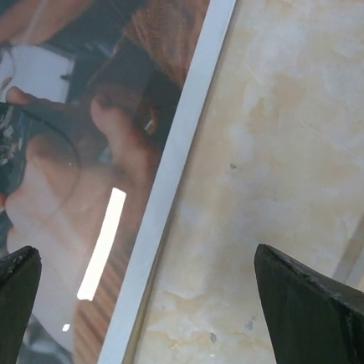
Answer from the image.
the white margin located at (164, 201) separation from fingertips (millimetres)	92
